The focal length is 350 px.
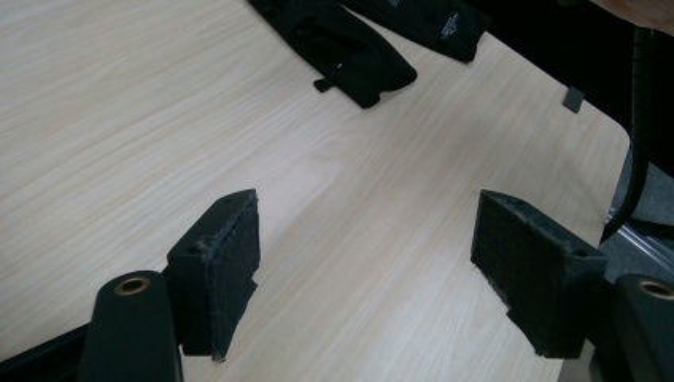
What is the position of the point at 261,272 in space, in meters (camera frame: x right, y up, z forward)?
(-0.052, -0.057, 0.239)

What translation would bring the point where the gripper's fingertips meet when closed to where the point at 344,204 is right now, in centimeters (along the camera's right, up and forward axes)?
(-0.4, -0.3, 16.8)

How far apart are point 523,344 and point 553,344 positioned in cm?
22.8

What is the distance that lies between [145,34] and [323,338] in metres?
0.306

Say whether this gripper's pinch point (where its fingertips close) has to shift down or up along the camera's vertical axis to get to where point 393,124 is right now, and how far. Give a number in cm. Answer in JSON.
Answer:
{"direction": "up", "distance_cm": 7.2}

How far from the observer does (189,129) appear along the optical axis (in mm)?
279

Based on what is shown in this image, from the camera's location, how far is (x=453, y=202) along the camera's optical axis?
1.017ft

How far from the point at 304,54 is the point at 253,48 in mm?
50

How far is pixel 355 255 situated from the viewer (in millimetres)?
263

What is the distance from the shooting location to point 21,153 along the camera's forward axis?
9.34 inches

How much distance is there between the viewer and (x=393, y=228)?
282 mm

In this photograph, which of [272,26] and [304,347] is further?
[272,26]

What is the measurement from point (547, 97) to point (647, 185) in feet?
4.618

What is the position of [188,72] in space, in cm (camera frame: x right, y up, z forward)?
(-13.3, 10.6, 30.6)

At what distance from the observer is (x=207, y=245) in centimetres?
7.1

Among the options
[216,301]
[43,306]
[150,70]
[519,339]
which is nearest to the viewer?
[216,301]

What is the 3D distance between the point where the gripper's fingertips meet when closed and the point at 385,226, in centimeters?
17.1

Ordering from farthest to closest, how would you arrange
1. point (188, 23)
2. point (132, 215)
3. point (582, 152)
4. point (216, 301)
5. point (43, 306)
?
point (582, 152) > point (188, 23) > point (132, 215) > point (43, 306) > point (216, 301)

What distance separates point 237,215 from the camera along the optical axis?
85mm

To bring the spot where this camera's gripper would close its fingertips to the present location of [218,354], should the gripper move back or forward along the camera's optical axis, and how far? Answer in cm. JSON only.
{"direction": "back", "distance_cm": 4.0}

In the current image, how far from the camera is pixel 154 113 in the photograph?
0.278 meters

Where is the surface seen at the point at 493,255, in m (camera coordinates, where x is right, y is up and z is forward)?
(0.042, -0.017, 0.092)

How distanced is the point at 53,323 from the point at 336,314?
16.8 centimetres

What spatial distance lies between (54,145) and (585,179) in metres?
0.488

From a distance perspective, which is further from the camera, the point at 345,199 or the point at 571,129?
the point at 571,129

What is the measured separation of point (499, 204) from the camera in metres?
0.089

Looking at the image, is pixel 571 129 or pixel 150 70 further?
pixel 571 129
